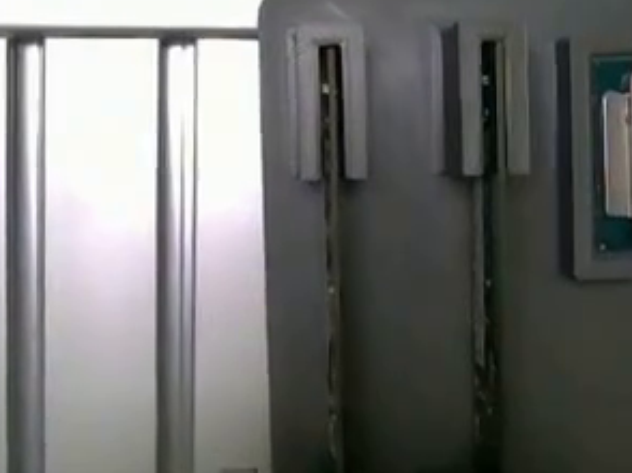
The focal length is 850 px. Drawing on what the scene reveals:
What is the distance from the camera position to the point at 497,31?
7.30 inches

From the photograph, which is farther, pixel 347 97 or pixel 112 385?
pixel 112 385

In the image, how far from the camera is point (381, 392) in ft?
0.703

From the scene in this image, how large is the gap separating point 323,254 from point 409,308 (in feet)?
0.082

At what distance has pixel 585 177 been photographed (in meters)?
0.202

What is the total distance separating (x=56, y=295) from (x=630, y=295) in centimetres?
14.6

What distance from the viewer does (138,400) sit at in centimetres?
22.3

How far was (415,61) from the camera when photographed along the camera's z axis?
0.206 metres

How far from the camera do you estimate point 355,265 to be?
21.1 centimetres

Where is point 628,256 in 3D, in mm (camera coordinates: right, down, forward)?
(73, 5, 204)

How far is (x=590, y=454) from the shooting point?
0.717ft

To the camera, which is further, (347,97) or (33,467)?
(33,467)

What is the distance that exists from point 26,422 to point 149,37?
10.7 cm

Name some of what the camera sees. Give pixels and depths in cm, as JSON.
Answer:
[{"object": "ram", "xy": [334, 295], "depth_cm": 19.8}]

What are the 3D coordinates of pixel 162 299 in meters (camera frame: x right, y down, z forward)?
(-0.040, 0.016, 0.222)

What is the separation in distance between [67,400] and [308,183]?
0.282 feet

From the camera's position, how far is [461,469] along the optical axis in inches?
8.48
